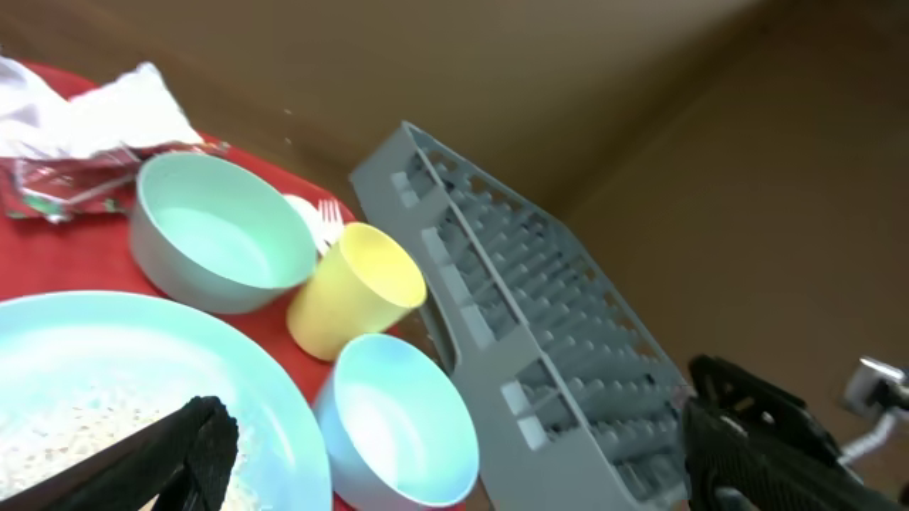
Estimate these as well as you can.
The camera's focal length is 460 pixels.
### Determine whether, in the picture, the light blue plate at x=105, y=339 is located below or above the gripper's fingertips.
above

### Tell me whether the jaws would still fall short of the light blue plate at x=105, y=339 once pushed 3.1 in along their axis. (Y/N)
Y

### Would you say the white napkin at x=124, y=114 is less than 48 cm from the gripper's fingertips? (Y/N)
Y

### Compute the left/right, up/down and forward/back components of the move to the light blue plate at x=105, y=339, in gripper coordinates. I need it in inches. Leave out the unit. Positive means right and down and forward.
[-7.0, 2.7, 4.7]

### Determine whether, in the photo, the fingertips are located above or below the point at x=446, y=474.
above

